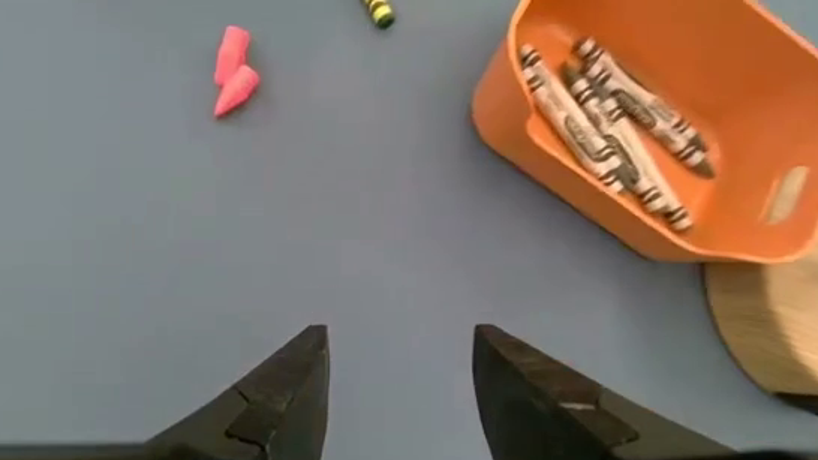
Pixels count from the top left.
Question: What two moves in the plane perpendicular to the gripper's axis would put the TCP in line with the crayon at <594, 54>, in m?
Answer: 0.103 meters to the right and 0.071 meters up

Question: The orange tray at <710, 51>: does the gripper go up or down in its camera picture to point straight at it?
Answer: up

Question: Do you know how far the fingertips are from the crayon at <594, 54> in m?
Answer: around 0.206 meters

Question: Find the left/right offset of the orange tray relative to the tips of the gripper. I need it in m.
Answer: 0.154 meters to the right

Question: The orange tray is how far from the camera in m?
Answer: around 0.228 meters

